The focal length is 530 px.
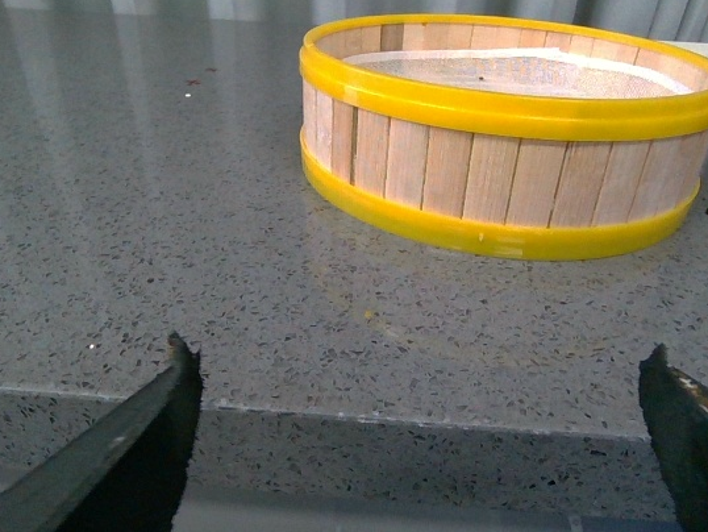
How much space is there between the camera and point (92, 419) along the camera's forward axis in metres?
0.160

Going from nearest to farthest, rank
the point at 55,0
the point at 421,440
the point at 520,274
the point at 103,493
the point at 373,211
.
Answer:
the point at 103,493 → the point at 421,440 → the point at 520,274 → the point at 373,211 → the point at 55,0

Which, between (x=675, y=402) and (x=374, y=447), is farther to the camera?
(x=374, y=447)

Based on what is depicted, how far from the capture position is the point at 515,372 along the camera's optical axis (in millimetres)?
166

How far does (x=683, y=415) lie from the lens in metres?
0.085

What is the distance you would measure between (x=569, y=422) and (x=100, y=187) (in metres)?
0.243

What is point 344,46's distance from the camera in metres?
0.332

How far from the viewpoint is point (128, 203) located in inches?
10.14

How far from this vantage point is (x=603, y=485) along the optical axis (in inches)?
6.03

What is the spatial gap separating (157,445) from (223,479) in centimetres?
9.6

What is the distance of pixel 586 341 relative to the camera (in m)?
0.178

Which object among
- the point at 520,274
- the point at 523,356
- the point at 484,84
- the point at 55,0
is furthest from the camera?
the point at 55,0

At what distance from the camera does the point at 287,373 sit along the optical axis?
0.164 meters

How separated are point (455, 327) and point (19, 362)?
0.464ft

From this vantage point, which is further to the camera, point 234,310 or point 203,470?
point 234,310

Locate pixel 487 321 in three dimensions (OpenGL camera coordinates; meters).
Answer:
(0.048, -0.020, -0.187)

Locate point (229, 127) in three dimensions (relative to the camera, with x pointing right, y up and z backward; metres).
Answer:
(-0.084, 0.094, -0.358)

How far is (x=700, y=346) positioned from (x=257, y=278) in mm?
162

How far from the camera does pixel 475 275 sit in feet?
0.692

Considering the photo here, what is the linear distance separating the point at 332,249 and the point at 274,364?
0.071m

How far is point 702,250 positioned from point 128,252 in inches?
9.94

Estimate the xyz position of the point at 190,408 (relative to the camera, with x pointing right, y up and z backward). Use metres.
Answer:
(-0.029, -0.025, -0.093)

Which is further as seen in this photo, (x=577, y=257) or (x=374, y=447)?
(x=577, y=257)
